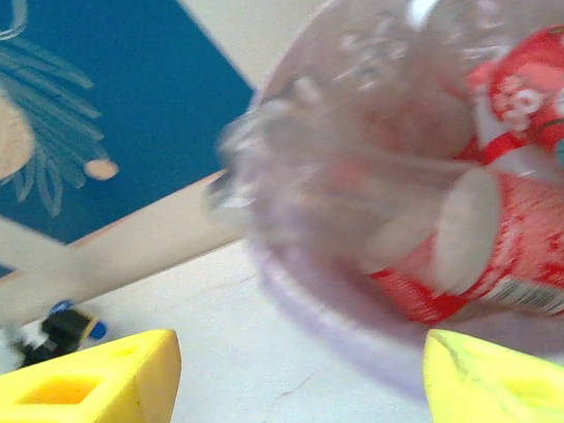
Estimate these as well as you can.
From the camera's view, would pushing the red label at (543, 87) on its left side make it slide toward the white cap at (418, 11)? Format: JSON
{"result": "no"}
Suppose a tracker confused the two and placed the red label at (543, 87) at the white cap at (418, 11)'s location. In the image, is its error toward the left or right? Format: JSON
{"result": "left"}
